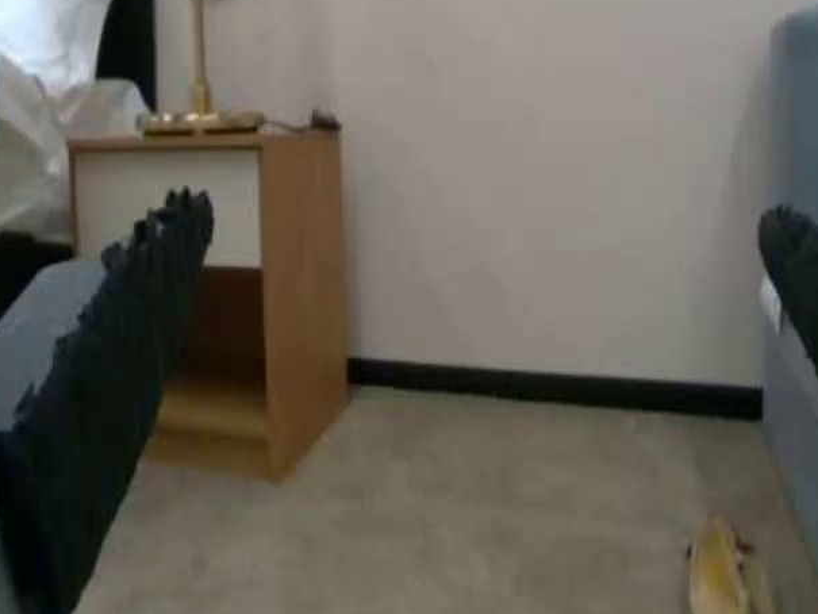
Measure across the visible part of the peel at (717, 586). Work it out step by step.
True size ≈ 10.2 cm
Opposite edges: (688, 592), (767, 576)
Size in the image = √((767 - 688)² + (592 - 576)²) = 81 px
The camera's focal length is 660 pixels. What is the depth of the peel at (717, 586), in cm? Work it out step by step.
Depth = focal length · true size / size in the image = 660 · 10.2 / 81 = 83.1 cm
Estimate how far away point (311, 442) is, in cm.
120.9
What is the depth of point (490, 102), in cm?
133.0
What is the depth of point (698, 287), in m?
1.256
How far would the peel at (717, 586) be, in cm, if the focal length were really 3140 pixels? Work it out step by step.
Depth = focal length · true size / size in the image = 3140 · 10.2 / 81 = 395.4 cm
